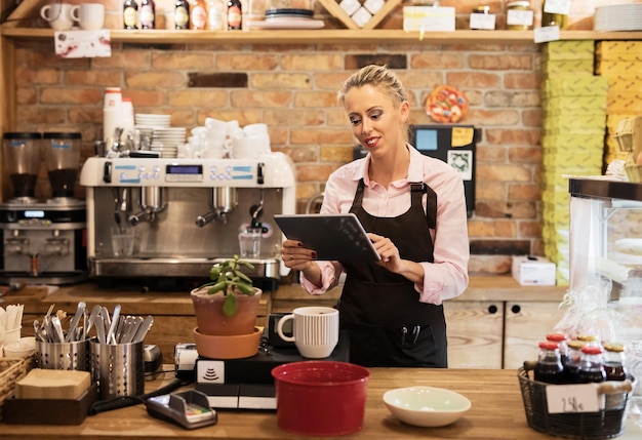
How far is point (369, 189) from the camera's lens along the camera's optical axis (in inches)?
109

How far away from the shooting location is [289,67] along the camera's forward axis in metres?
4.22

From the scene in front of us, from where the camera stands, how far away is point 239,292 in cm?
205

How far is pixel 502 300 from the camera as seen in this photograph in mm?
3836

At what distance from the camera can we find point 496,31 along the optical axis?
4.03 m

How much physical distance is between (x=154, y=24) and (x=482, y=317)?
2.01 metres

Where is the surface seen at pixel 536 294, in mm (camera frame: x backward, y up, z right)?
(-3840, -325, 937)

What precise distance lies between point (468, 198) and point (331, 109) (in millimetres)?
772

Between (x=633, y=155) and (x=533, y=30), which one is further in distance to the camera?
(x=533, y=30)

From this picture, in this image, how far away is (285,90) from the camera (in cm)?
423

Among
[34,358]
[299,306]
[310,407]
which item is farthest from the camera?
[299,306]

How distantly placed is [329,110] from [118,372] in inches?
94.7

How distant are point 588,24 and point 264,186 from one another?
1.72 metres

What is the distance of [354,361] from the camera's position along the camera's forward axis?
2705mm

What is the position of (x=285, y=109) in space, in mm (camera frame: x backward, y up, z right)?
(-4238, 530, -169)

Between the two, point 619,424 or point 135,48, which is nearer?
point 619,424

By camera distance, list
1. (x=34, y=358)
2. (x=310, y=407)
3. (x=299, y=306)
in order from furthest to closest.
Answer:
(x=299, y=306) > (x=34, y=358) > (x=310, y=407)

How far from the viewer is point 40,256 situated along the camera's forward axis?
385 cm

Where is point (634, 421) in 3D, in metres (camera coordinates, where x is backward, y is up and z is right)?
(-1.93, -0.44, 0.68)

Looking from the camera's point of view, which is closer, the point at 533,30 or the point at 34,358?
the point at 34,358

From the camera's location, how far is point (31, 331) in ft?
11.6

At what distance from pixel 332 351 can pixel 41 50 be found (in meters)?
2.76

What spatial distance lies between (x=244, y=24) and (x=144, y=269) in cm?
129
